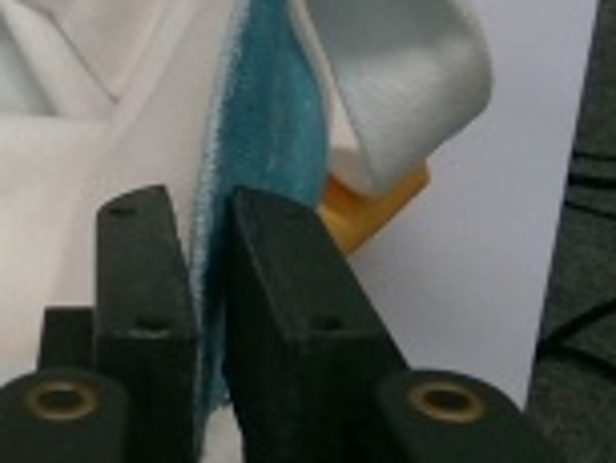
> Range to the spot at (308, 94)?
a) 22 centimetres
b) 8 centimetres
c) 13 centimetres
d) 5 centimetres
c)
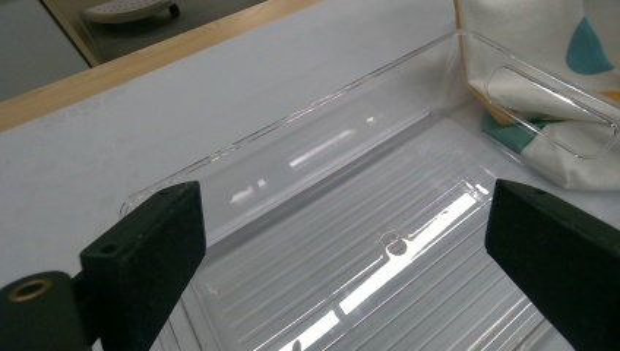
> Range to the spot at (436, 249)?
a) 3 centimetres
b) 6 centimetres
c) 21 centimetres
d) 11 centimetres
c)
